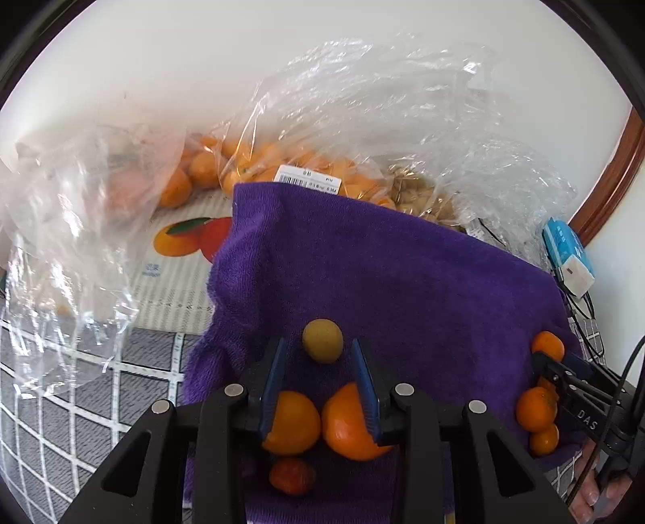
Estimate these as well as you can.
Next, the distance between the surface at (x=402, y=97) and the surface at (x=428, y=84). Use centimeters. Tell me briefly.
The surface at (x=402, y=97) and the surface at (x=428, y=84) are 3.4cm apart.
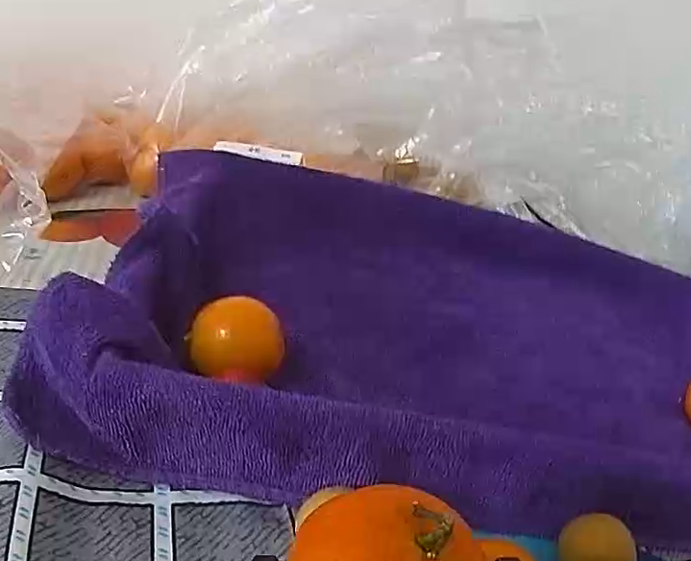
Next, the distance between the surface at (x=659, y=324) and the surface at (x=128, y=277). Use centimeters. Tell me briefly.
The surface at (x=659, y=324) and the surface at (x=128, y=277) are 31.8cm apart.
